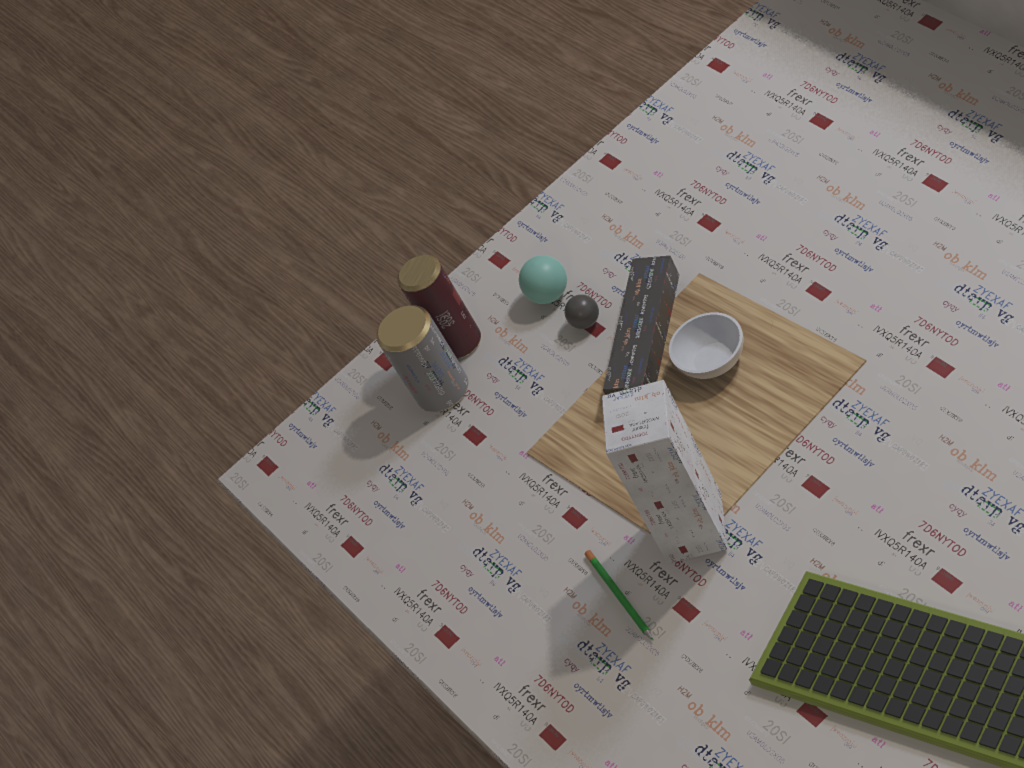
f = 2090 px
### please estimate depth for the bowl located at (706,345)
2.31 m.

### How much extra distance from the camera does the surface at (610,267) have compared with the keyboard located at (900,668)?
0.48 m.

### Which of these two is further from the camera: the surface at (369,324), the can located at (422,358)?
The surface at (369,324).

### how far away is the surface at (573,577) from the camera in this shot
2.19 m.

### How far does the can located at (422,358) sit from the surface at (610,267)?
0.27 m.

